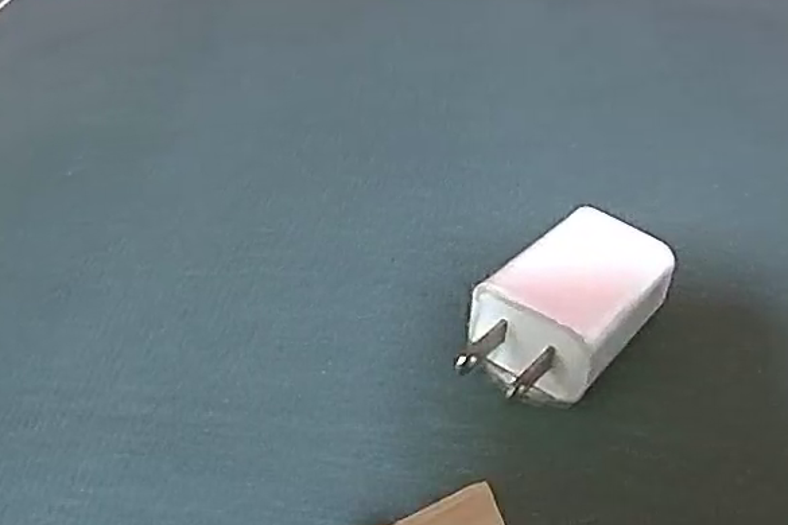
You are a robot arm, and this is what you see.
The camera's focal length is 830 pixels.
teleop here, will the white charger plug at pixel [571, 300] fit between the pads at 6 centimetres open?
Yes.
